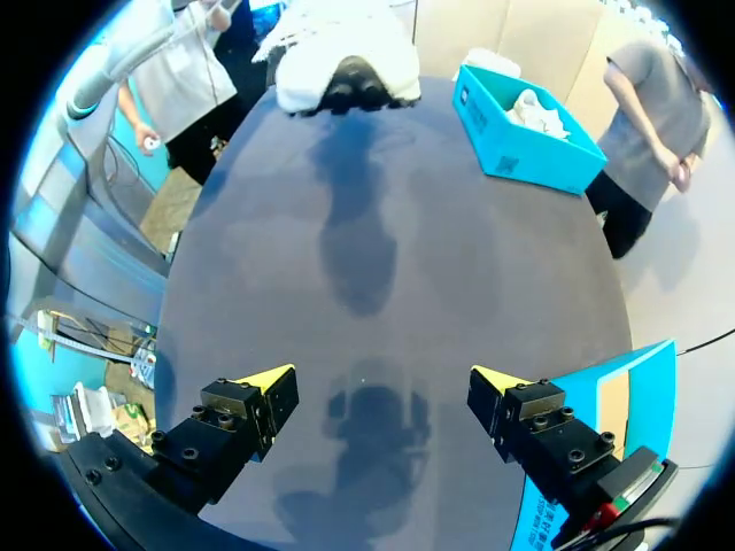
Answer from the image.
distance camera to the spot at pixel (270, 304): 13 inches.
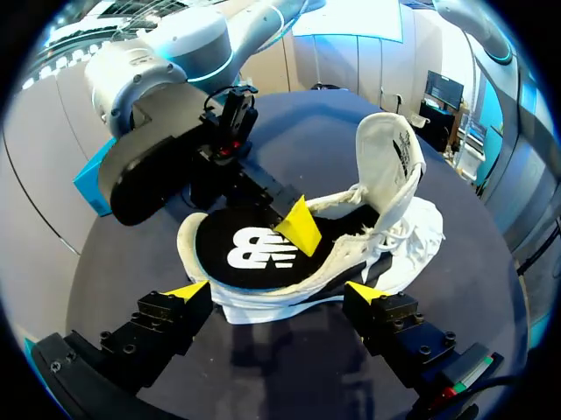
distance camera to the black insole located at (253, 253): 5 inches.
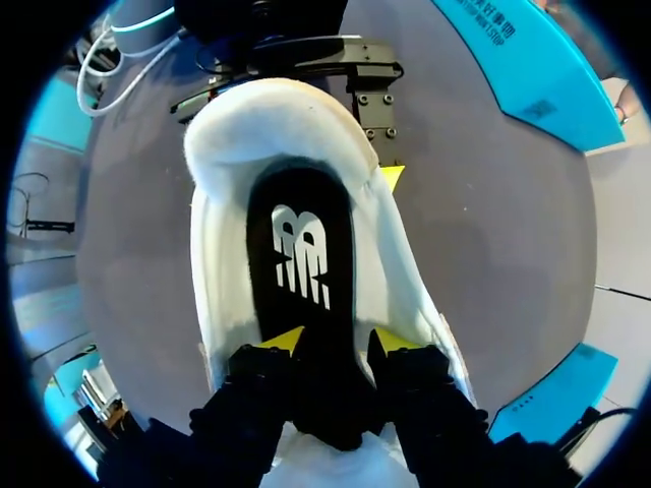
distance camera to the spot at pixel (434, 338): 3 inches.
